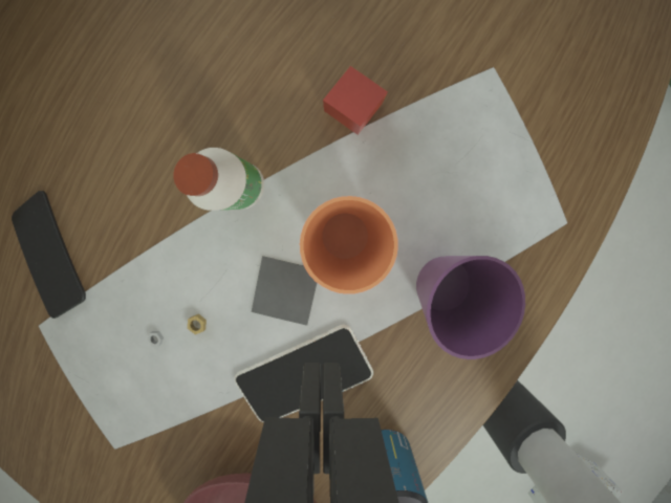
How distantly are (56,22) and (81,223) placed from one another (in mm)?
292

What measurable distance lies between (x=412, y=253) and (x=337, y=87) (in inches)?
7.31

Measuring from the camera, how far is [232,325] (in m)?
0.411

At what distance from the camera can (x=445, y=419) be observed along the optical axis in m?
0.427

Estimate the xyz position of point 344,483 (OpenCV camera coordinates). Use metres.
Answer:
(0.002, 0.055, 0.081)

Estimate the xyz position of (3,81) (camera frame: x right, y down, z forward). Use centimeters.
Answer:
(-48.0, -24.5, 37.4)

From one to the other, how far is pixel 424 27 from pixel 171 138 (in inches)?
12.11

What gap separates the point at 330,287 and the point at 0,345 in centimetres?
52.8

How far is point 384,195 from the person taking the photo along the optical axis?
1.299ft

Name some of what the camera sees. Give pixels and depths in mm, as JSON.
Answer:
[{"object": "tile", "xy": [283, 291], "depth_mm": 404}, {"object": "phone", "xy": [284, 372], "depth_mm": 409}, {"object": "nut", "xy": [193, 327], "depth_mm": 407}, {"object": "block", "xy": [353, 100], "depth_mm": 342}, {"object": "bottle", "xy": [218, 180], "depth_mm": 270}, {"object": "can", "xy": [404, 467], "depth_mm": 349}]

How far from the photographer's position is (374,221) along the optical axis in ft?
1.109

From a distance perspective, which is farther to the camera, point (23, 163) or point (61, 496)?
point (61, 496)

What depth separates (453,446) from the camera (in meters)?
0.432

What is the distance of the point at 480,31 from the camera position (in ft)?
1.233

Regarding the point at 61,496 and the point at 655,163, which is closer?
the point at 61,496

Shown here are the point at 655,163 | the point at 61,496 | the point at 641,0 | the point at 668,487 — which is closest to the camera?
the point at 641,0

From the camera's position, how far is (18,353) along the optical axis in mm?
418

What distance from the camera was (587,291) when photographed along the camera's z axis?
1.253 meters
